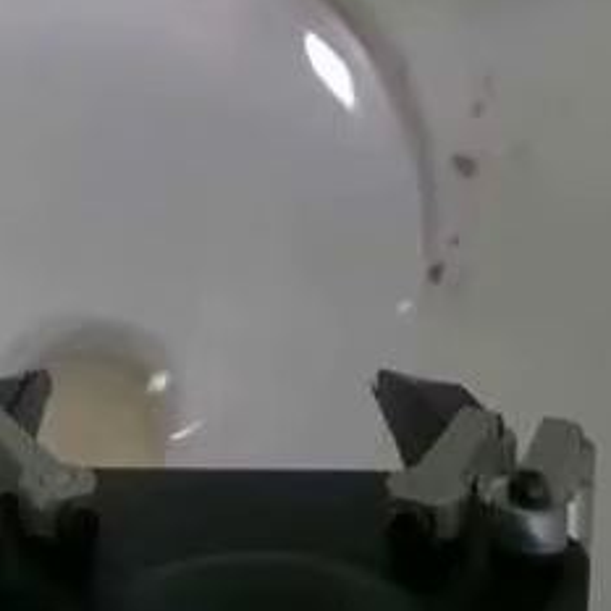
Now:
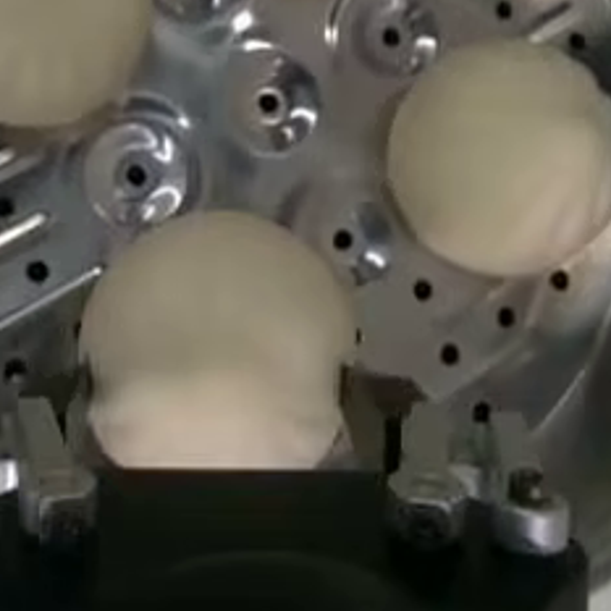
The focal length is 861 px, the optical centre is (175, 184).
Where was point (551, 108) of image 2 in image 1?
out of view
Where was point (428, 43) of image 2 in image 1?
out of view
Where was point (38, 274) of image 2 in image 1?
out of view
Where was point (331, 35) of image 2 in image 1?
out of view
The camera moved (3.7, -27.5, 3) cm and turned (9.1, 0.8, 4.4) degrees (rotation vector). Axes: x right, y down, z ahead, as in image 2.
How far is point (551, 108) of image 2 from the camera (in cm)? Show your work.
Same point in image 1: out of view, so can't triangulate
Depth by eye ≈ 24.7 cm
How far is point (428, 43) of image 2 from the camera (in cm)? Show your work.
Same point in image 1: out of view, so can't triangulate
Depth by eye ≈ 29.1 cm
